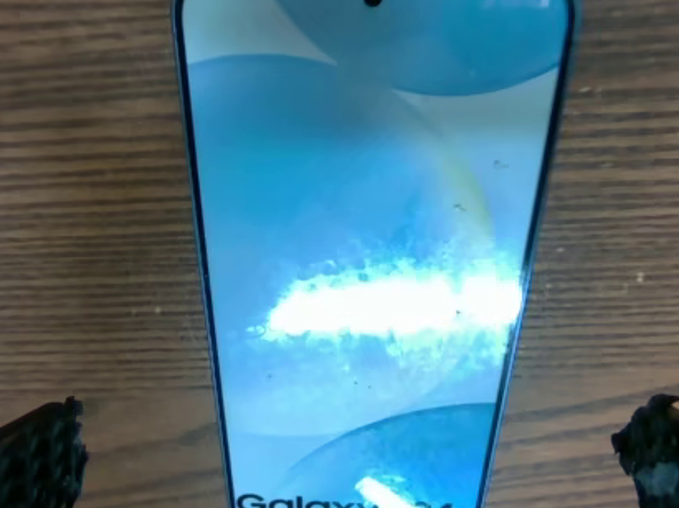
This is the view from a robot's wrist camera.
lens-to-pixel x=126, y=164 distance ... 12.2 cm
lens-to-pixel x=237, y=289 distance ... 12.8 cm
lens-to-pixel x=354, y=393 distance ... 14.1 cm
